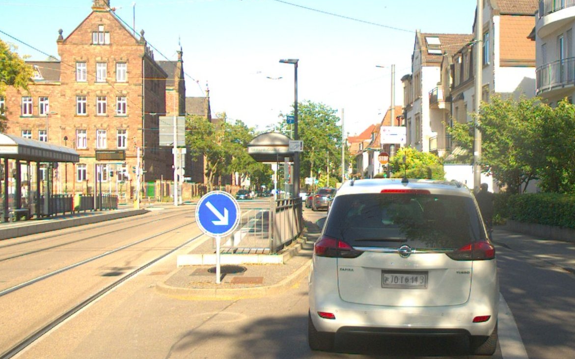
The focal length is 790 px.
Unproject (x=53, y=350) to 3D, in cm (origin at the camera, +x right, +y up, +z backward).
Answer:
(-223, -157, -785)

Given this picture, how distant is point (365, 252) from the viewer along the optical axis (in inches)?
271

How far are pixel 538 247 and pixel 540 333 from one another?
12.5 meters

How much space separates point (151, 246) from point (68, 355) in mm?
14505

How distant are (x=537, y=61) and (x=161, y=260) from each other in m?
25.5

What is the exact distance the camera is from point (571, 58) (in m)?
32.7

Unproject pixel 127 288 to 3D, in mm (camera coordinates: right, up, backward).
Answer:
(-2481, -1622, -12672)

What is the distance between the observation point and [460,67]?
190ft

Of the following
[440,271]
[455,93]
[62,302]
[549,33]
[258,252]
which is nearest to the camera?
[440,271]

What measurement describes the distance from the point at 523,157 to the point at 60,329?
2122cm

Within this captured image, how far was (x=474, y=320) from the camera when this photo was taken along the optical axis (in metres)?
6.74

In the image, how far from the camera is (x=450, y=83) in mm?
60180

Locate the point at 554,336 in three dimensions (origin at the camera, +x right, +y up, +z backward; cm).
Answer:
(288, -162, -833)

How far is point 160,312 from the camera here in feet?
32.9

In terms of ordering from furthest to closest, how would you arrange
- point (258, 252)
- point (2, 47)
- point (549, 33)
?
1. point (2, 47)
2. point (549, 33)
3. point (258, 252)

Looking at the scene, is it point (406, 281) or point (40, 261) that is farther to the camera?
point (40, 261)

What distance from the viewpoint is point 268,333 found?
852 cm

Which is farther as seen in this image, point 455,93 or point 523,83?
point 455,93

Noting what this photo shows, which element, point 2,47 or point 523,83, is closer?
point 523,83

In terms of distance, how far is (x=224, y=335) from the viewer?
8.35 metres

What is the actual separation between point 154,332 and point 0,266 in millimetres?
9333

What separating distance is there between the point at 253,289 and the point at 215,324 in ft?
7.33

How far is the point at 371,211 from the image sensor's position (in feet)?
22.7
